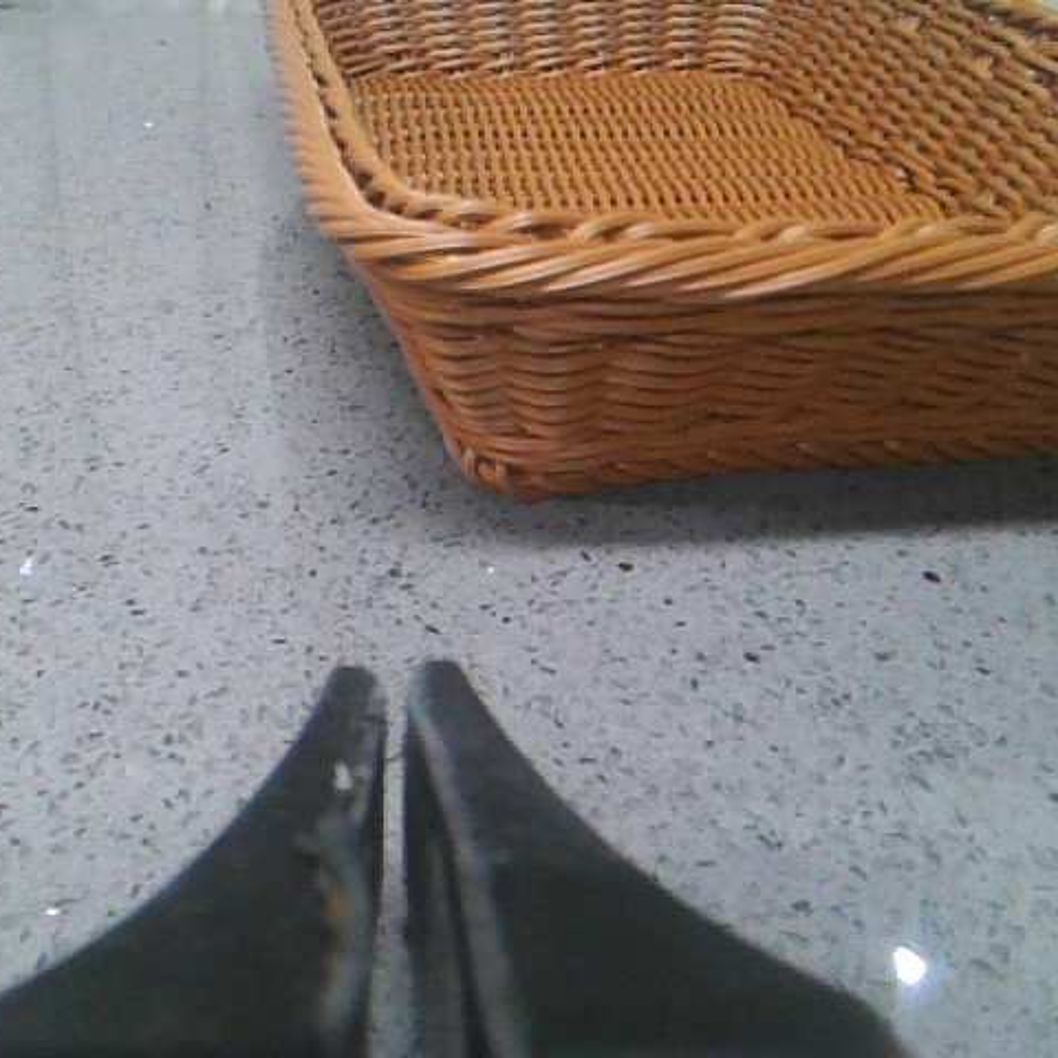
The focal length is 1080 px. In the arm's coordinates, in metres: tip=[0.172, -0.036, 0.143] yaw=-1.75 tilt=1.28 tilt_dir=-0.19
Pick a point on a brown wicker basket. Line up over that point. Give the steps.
Brown wicker basket: pixel (662, 241)
Where the gripper would land: (365, 985)
Gap right in the picture ≈ 0.041 m
Gap up in the picture ≈ 0.084 m
Picture right, in the arm's axes = (cos(yaw), sin(yaw)) = (cos(-1.75), sin(-1.75)) = (-0.178, -0.984)
Picture up, in the arm's axes = (-sin(yaw), cos(yaw)) = (0.984, -0.178)
Move = gap right · picture right + gap up · picture up = 0.041 · (-0.178, -0.984) + 0.084 · (0.984, -0.178) = (0.075, -0.055) m
New position = tip + move = (0.172, -0.036) + (0.075, -0.055) = (0.247, -0.091) m
Distance to move = √(0.075² + (-0.055)²) = 0.093 m
Lined up already (within 0.02 m)? 0.093 ≥ 0.02, so no
